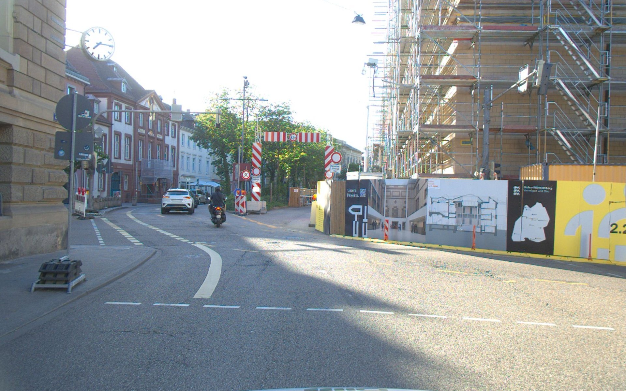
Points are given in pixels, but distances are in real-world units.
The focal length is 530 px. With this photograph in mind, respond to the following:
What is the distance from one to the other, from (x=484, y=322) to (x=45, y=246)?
1013 cm

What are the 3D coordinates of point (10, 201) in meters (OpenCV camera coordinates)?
(-6.43, 0.19, 11.01)

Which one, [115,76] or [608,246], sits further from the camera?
[115,76]

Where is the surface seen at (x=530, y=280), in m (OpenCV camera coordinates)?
(4.01, 1.59, 9.96)

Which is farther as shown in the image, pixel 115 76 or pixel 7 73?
pixel 115 76

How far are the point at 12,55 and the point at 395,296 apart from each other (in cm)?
926

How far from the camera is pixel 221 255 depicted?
13024 mm

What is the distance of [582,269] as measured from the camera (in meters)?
12.0

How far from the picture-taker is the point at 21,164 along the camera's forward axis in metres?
11.2

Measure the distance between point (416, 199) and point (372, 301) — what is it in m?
9.83

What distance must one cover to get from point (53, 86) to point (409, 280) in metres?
9.58

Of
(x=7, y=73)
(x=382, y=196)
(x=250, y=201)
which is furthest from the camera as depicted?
(x=250, y=201)

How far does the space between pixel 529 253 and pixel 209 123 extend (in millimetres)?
42010

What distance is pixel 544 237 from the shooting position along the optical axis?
1463cm

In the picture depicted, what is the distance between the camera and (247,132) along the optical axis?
53.4 meters

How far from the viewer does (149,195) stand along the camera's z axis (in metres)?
64.7

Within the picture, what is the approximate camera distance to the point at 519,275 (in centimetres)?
1080

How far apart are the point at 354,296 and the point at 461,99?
716 inches

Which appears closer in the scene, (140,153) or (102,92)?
(102,92)

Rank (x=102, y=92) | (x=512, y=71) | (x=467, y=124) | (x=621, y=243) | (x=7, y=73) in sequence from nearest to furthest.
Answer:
(x=7, y=73) < (x=621, y=243) < (x=467, y=124) < (x=512, y=71) < (x=102, y=92)

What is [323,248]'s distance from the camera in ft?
48.3

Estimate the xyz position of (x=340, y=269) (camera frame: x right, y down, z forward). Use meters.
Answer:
(0.46, 1.52, 10.83)

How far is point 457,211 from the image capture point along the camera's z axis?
16022 mm
